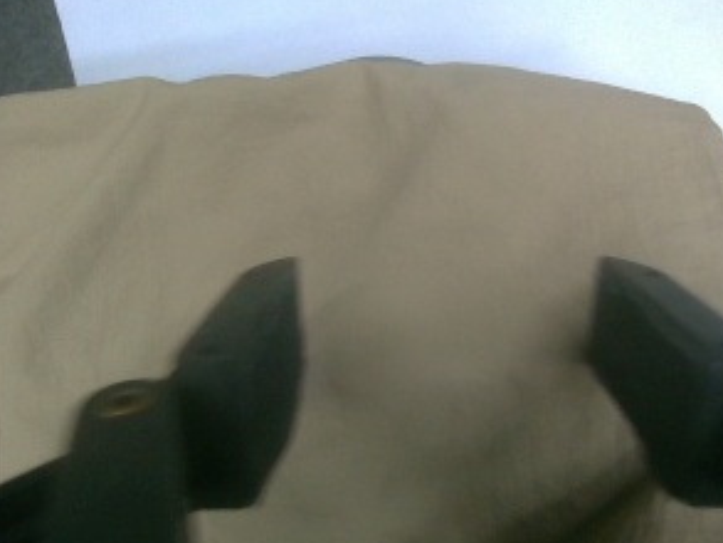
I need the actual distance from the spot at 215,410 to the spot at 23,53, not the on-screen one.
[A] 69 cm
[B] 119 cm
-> B
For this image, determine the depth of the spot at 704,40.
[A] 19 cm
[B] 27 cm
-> B
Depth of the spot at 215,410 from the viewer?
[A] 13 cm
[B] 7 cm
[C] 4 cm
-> B
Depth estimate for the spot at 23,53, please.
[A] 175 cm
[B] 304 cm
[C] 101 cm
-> C
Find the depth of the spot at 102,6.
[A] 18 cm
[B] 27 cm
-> B
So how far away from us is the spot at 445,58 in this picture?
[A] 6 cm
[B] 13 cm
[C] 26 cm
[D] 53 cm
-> C
